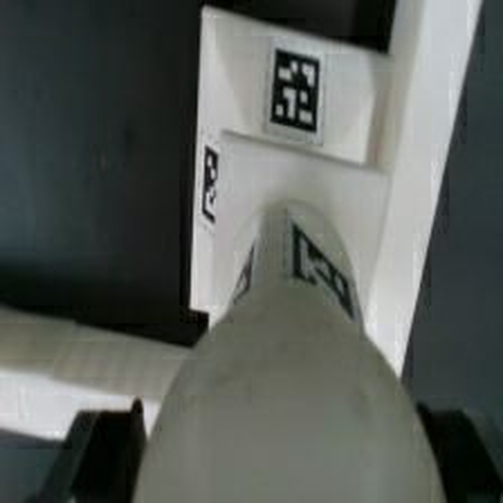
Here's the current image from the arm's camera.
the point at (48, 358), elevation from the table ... 1.8 cm
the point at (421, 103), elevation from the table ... 3.1 cm
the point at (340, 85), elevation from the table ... 1.6 cm
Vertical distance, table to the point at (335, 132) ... 2.0 cm
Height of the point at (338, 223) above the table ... 6.5 cm
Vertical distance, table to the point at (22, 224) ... 0.0 cm
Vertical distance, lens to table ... 17.4 cm
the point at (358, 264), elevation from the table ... 6.5 cm
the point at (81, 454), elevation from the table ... 10.7 cm
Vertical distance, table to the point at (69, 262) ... 0.0 cm
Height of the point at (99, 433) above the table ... 10.1 cm
